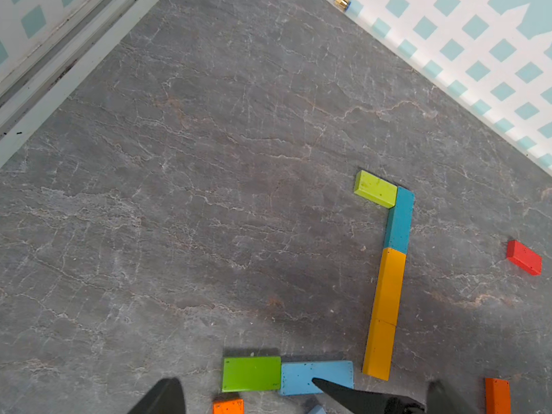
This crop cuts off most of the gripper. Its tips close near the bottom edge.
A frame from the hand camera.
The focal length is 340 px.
<question>The light blue block seen at 299,373 is how far from the camera?</question>
<answer>Approximately 37.1 centimetres.</answer>
<question>what's the side-to-side gap from the fingers to the small yellow block seen at 374,187</question>
<answer>10.2 centimetres right.</answer>
<question>What is the distance between the camera and the small yellow block seen at 374,187?</question>
<answer>Approximately 47.8 centimetres.</answer>
